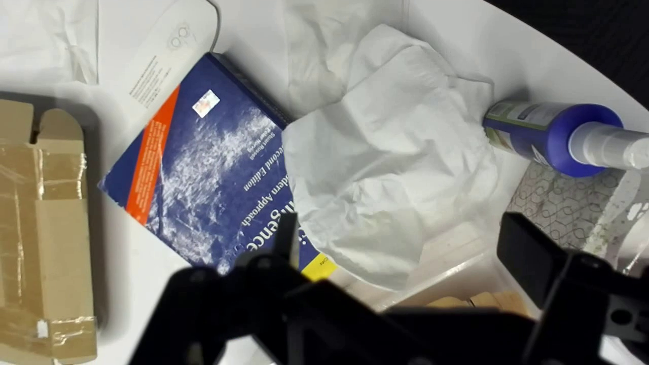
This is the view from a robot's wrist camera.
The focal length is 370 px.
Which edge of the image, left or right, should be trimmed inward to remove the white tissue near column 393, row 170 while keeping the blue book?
right

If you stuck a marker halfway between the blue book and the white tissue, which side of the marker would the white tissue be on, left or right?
right

